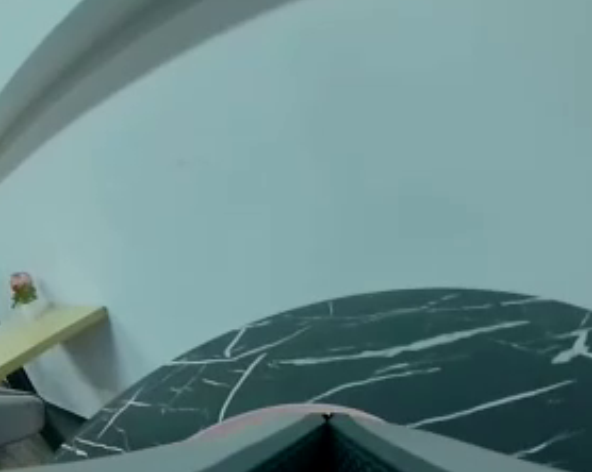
At what distance from the camera does point <416, 120> appear in cm?
52.0
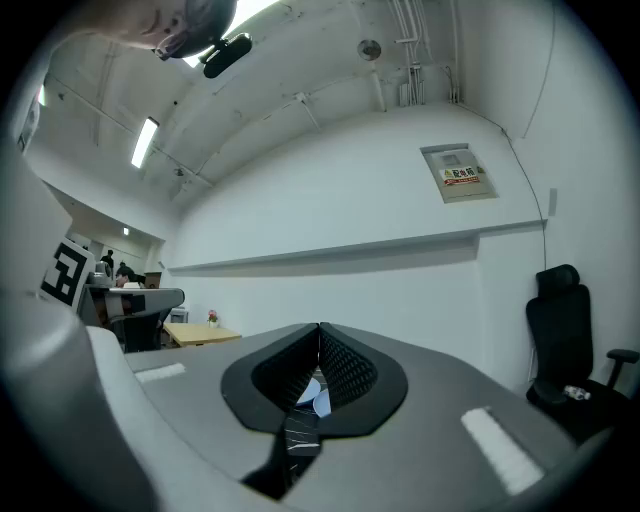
At what distance from the camera does point <324, 184> appear in cm?
118.7
